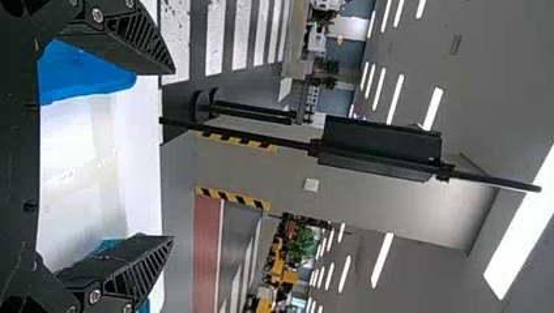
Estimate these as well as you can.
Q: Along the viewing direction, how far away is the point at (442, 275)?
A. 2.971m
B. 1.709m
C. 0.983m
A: A
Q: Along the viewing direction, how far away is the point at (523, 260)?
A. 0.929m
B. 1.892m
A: B
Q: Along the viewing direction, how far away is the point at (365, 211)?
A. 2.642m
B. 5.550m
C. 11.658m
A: A
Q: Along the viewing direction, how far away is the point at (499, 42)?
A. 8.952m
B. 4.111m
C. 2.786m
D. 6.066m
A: C
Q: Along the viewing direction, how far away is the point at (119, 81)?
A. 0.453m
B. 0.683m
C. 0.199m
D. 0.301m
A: A
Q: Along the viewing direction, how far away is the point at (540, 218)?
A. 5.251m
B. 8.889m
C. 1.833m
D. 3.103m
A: C
